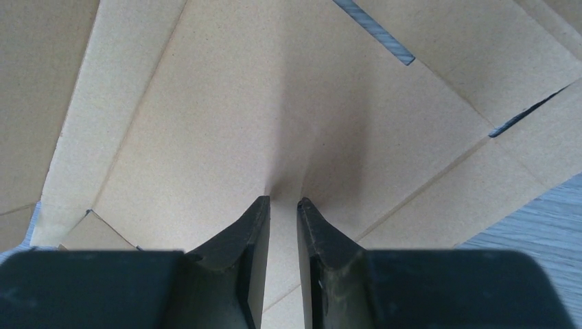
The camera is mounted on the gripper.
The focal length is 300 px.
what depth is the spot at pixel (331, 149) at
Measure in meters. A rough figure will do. 0.13 meters, roughly.
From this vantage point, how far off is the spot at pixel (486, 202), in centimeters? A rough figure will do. About 12 centimeters from the camera.
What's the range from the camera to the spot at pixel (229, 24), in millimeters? Maybe 125 millimeters.
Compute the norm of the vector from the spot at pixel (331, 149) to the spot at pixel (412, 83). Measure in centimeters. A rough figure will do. I get 4 centimeters.
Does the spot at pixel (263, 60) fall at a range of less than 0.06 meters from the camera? no
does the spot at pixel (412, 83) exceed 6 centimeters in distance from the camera yes
